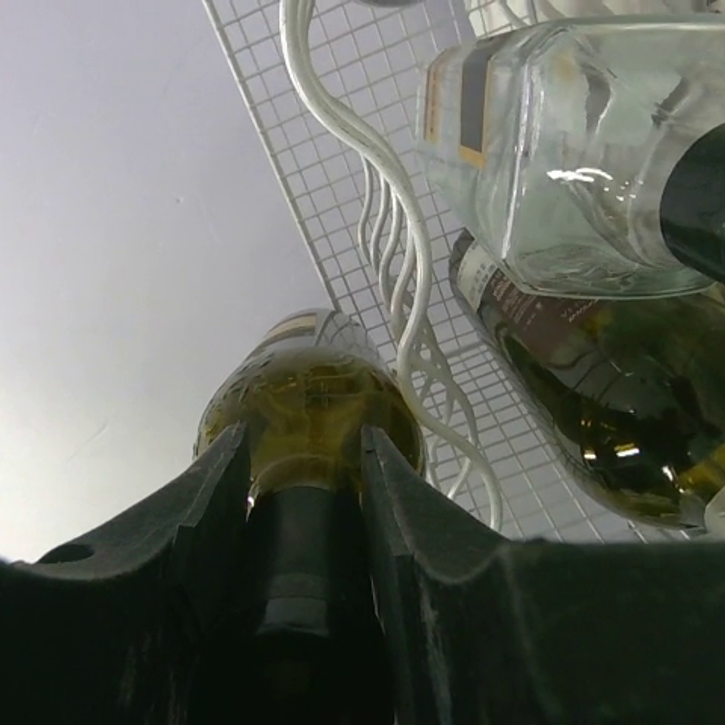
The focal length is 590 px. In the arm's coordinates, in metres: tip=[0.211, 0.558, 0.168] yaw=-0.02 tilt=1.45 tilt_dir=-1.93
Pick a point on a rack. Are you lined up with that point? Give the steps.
Rack: pixel (370, 52)
Going straight down, the gripper lands at: (310, 444)
Offset right in the image ~ -0.064 m, ignoring height (the point only appears right of the landing spot because of the viewpoint)
Offset up in the image ~ -0.394 m, ignoring height (the point only appears above the landing spot because of the viewpoint)
Image right, in the arm's axes = (cos(yaw), sin(yaw)) = (cos(-0.02), sin(-0.02)) = (1.000, -0.020)
Image up, in the arm's axes = (-sin(yaw), cos(yaw)) = (0.020, 1.000)
Move = offset right * image right + offset up * image up = -0.064 * (1.000, -0.020) + (-0.394) * (0.020, 1.000) = (-0.072, -0.393) m
Target = tip + move = (0.211, 0.558) + (-0.072, -0.393) = (0.139, 0.165) m
Distance to move = sqrt((-0.072)**2 + (-0.393)**2) = 0.400 m
Lined up (within 0.02 m)? 0.400 >= 0.02, so no
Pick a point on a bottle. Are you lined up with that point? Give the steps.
Bottle: pixel (296, 656)
Going straight down, the gripper lands at: (310, 444)
Offset right in the image ~ -0.012 m
Offset up in the image ~ 0.068 m, ignoring height (the point only appears below the landing spot because of the viewpoint)
Image right, in the arm's axes = (cos(yaw), sin(yaw)) = (cos(-0.02), sin(-0.02)) = (1.000, -0.020)
Image up, in the arm's axes = (-sin(yaw), cos(yaw)) = (0.020, 1.000)
Move = offset right * image right + offset up * image up = -0.012 * (1.000, -0.020) + 0.068 * (0.020, 1.000) = (-0.011, 0.068) m
Target = tip + move = (0.211, 0.558) + (-0.011, 0.068) = (0.200, 0.626) m
Distance to move = sqrt((-0.011)**2 + 0.068**2) = 0.069 m
Lined up (within 0.02 m)? 0.069 >= 0.02, so no
